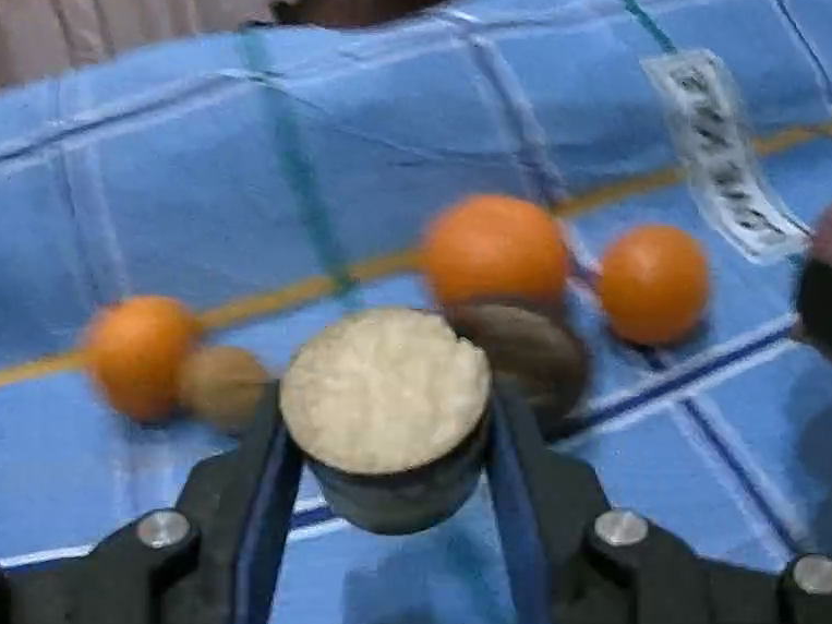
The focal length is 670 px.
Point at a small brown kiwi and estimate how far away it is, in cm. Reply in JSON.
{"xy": [530, 343], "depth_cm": 16.1}
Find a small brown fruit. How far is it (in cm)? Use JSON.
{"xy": [221, 376], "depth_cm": 17.8}
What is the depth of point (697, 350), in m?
0.190
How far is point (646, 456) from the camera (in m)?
0.166
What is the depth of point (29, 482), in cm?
17.4
